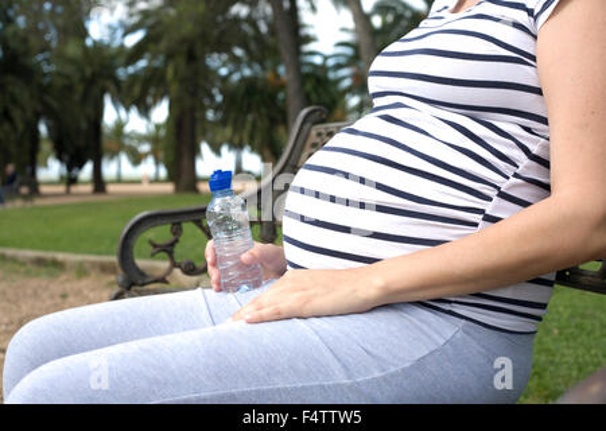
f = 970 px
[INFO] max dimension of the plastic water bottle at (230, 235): 0.17m
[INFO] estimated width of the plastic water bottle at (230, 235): 0.05m
